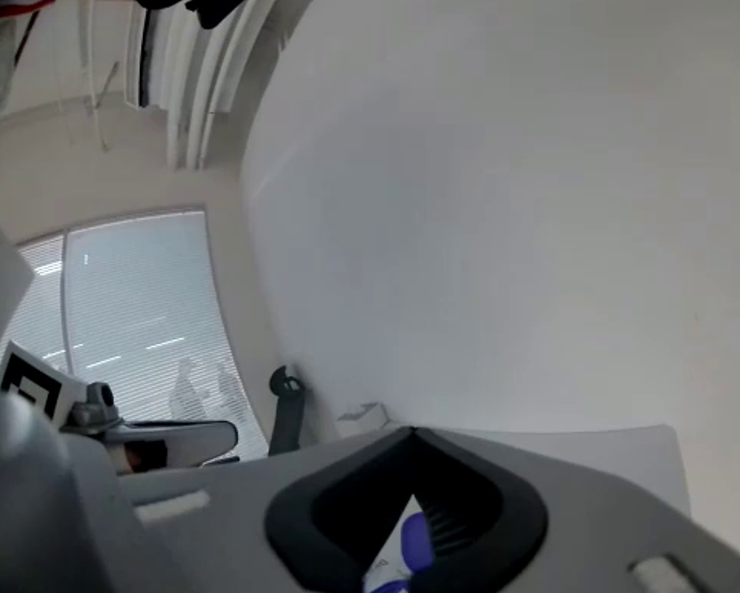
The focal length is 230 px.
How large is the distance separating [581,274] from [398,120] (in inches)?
19.05

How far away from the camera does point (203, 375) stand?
1.271m

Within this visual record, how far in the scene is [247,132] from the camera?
143.3 centimetres

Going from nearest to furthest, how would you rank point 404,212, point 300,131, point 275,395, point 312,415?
1. point 404,212
2. point 300,131
3. point 312,415
4. point 275,395

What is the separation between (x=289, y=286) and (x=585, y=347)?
43.87 inches

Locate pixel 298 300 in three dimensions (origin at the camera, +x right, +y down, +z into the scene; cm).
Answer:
(-31.9, 1.5, 104.2)

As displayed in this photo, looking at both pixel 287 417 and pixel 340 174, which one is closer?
pixel 340 174

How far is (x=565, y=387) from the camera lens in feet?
0.926

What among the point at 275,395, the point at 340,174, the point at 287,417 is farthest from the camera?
the point at 275,395

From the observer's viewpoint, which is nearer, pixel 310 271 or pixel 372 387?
pixel 372 387

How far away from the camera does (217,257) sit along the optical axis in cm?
151.3

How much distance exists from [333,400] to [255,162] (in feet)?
4.671

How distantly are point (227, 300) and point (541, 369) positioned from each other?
1.704m

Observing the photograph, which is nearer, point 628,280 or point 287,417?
point 628,280

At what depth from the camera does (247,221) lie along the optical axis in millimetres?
1602

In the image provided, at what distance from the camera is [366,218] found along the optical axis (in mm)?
593

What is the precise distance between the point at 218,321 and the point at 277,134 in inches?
44.64

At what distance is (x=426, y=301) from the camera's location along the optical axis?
0.490 metres

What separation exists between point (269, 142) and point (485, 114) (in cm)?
117.2

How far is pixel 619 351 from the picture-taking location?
0.212 meters

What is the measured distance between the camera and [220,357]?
1357mm

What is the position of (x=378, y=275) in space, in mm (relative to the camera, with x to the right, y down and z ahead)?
(21, -53, 596)

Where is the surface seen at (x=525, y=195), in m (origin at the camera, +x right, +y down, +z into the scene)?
(0.233, -0.162, 0.294)
